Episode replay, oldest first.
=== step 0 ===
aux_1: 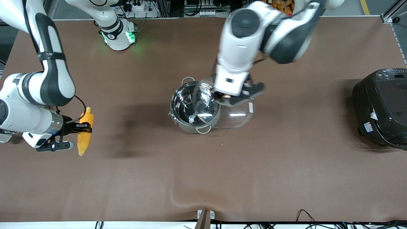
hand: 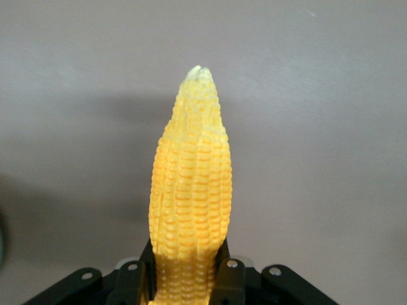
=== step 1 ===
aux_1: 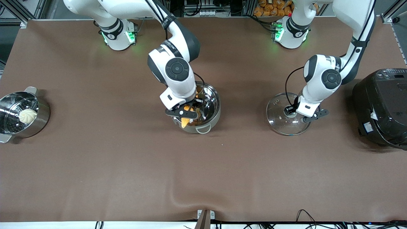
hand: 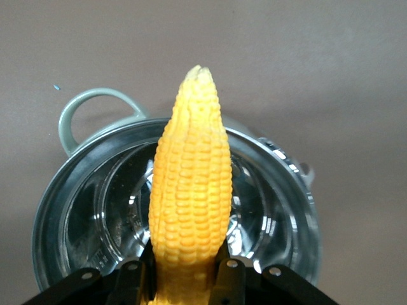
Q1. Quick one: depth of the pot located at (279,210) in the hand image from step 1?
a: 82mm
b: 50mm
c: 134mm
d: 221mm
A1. d

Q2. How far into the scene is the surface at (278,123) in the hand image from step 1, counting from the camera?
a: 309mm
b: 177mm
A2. a

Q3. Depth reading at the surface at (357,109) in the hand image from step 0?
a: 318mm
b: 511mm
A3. a

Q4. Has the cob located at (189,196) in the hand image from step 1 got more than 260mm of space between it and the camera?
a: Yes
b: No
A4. b

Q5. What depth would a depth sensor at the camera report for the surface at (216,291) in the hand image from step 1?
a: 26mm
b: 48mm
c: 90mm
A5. c

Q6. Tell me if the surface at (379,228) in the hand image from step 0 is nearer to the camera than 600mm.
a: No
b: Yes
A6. b

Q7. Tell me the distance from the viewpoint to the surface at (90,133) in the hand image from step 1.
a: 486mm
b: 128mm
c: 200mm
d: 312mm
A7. d

